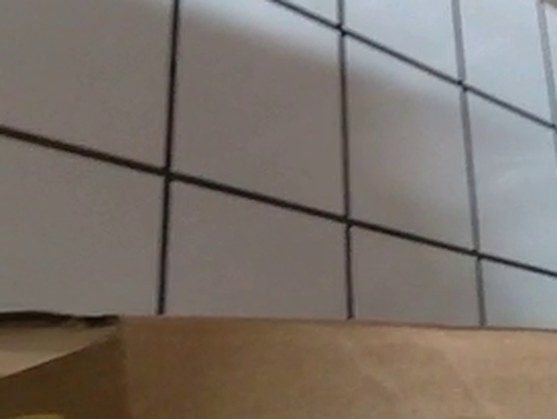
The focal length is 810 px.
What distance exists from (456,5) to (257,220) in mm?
226

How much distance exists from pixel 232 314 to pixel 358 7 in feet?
0.613

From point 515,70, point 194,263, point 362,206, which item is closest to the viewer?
point 194,263

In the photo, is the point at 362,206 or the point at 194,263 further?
the point at 362,206

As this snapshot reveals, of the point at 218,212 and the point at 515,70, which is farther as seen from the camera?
the point at 515,70

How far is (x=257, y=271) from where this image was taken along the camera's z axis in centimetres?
33.3

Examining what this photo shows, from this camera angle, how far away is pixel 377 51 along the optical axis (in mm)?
421

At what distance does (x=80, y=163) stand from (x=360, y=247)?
5.76 inches

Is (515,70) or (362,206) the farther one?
(515,70)

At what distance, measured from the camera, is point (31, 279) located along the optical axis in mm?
267

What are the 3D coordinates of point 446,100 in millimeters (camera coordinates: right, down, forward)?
(94, -61, 452)

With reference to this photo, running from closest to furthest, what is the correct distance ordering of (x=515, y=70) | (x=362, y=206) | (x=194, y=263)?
1. (x=194, y=263)
2. (x=362, y=206)
3. (x=515, y=70)

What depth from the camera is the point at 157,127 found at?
0.315 m

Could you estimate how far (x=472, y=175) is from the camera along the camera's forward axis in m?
0.454

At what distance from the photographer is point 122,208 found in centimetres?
29.7

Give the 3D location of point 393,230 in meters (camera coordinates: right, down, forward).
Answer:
(0.056, 0.010, 0.397)

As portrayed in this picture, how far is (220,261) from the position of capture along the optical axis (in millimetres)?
322

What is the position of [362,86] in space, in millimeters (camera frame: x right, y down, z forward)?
(42, -62, 406)

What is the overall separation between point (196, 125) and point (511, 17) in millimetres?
285

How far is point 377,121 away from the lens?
407 millimetres

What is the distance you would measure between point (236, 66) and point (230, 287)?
9.8cm

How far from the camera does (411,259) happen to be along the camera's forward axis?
1.318 ft

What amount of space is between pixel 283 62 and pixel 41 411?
0.957ft
